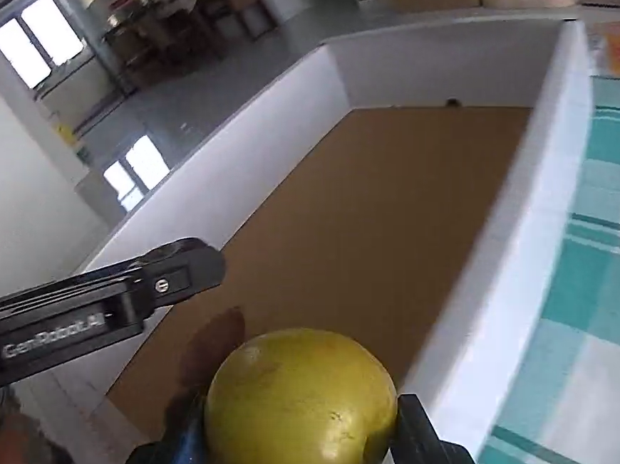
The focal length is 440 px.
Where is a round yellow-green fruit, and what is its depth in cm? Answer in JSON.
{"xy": [300, 423], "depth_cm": 9.3}
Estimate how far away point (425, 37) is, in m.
0.376
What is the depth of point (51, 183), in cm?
164.6
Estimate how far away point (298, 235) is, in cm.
37.8
